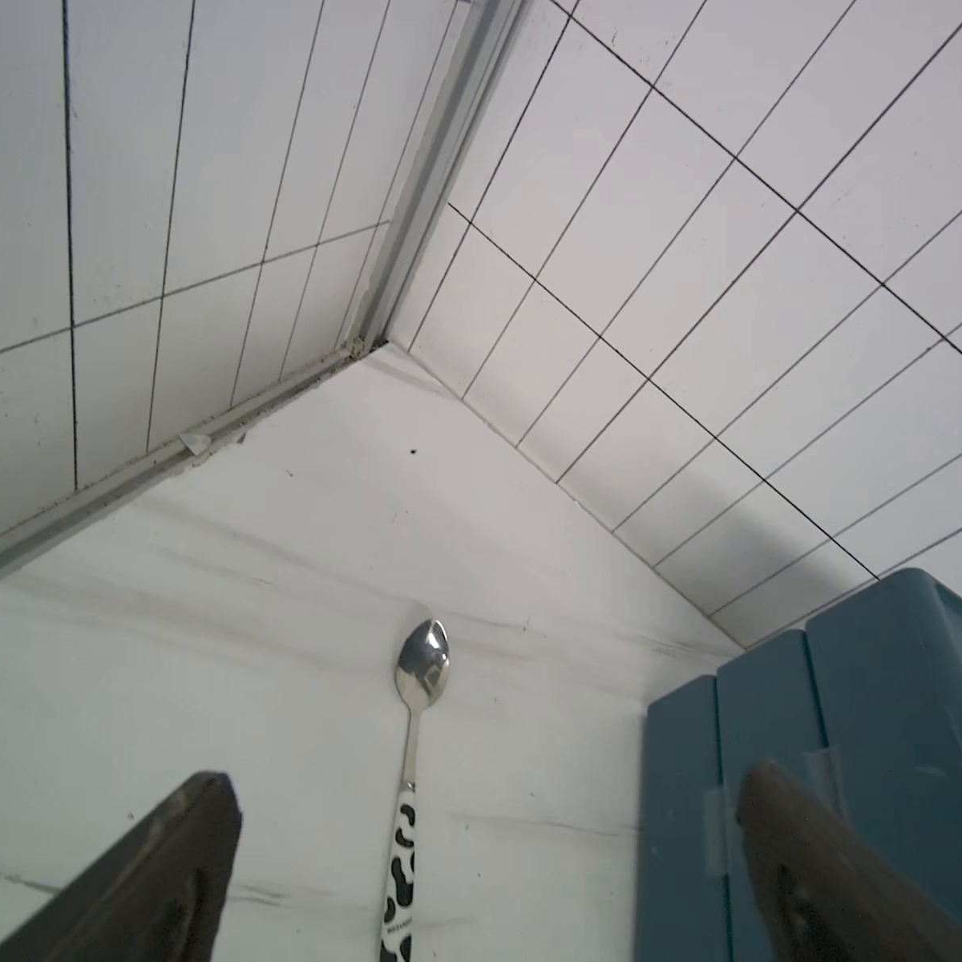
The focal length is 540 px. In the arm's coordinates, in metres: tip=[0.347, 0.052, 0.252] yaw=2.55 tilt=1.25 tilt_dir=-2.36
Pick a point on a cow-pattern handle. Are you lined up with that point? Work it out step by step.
Cow-pattern handle: at (399, 870)
Spot straight below the gripper: (215, 921)
Error right in the picture ≈ 0.085 m
Error up in the picture ≈ 0.024 m
Picture right, in the arm's axes = (cos(yaw), sin(yaw)) = (cos(2.55), sin(2.55)) = (-0.830, 0.558)
Picture up, in the arm's axes = (-sin(yaw), cos(yaw)) = (-0.558, -0.830)
Move = error right × picture right + error up × picture up = 0.085 × (-0.830, 0.558) + 0.024 × (-0.558, -0.830) = (-0.084, 0.028) m
New position = tip + move = (0.347, 0.052) + (-0.084, 0.028) = (0.263, 0.080) m
Length of the move = √((-0.084)² + 0.028²) = 0.089 m
Lined up (within 0.02 m)? 0.089 ≥ 0.02, so no
